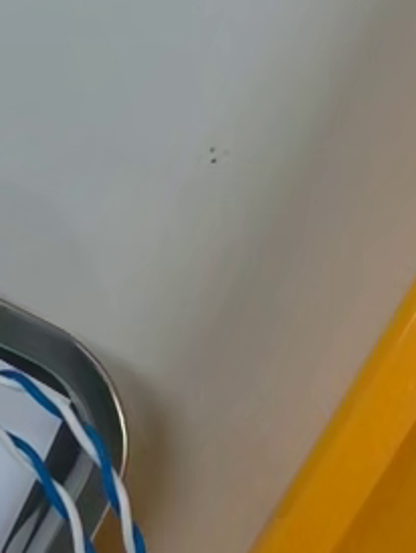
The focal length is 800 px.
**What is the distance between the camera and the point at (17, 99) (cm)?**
Close to 25.5 centimetres.

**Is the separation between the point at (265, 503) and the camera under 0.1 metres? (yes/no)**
no

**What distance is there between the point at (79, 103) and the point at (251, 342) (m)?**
Straight line: 0.094 metres.

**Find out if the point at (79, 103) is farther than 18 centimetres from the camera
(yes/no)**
yes

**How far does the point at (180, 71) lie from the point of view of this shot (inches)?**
Depth: 10.2 inches.

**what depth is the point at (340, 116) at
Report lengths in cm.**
The depth is 26.2 centimetres.

